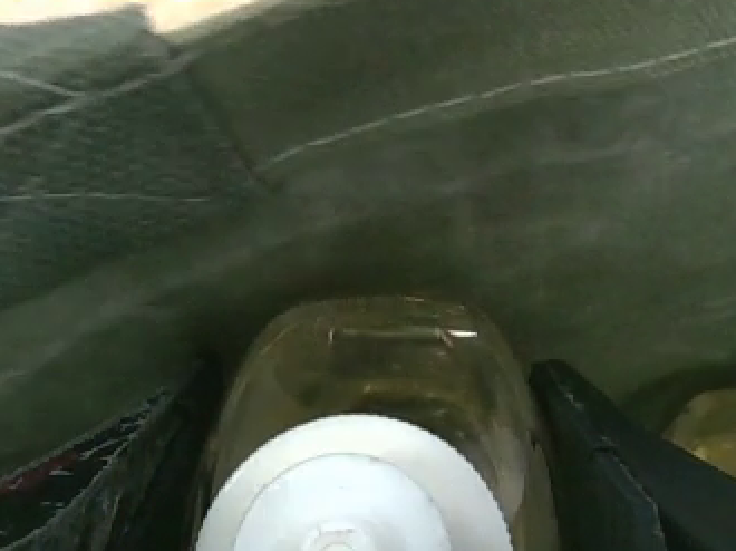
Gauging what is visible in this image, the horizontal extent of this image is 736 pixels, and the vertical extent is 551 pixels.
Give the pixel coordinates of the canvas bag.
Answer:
(585, 186)

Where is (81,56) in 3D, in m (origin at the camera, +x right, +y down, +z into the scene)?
(-0.026, -0.020, 0.080)

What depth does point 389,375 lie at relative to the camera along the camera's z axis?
11.7 cm

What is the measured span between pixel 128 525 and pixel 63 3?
40.7cm

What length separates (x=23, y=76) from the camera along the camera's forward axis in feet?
0.261

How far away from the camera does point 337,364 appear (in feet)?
0.390

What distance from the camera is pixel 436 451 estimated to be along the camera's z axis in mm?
87

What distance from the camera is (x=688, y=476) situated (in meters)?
0.094

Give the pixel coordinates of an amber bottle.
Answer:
(362, 353)

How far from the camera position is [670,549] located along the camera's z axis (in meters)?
0.075

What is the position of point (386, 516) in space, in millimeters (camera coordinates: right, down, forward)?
(2, 22, 79)

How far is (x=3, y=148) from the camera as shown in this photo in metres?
0.083

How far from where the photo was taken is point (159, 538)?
0.379ft

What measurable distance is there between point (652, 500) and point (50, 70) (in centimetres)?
7.1
